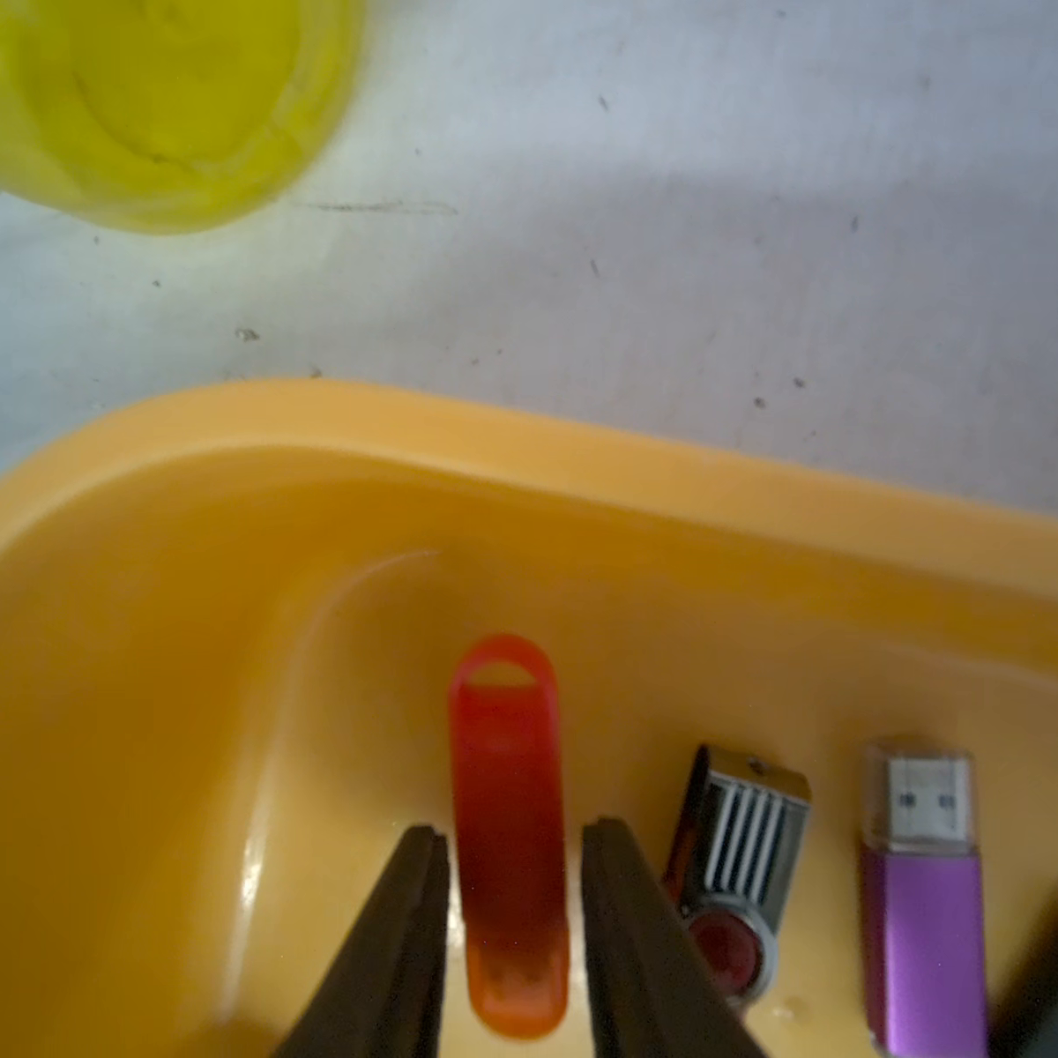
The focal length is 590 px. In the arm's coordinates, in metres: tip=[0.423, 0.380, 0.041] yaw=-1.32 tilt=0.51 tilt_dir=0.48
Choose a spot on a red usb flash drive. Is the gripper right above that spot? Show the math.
Red usb flash drive: at (502, 732)
Where the gripper would land: (514, 857)
Offset right in the image ≈ -0.001 m
Offset up in the image ≈ 0.021 m
Image right, in the arm's axes = (cos(yaw), sin(yaw)) = (cos(-1.32), sin(-1.32)) = (0.248, -0.969)
Image up, in the arm's axes = (-sin(yaw), cos(yaw)) = (0.969, 0.248)
Move = offset right × image right + offset up × image up = -0.001 × (0.248, -0.969) + 0.021 × (0.969, 0.248) = (0.020, 0.006) m
New position = tip + move = (0.423, 0.380) + (0.020, 0.006) = (0.443, 0.386) m
Length of the move = √(0.020² + 0.006²) = 0.021 m
Lined up (within 0.02 m)? 0.021 ≥ 0.02, so no
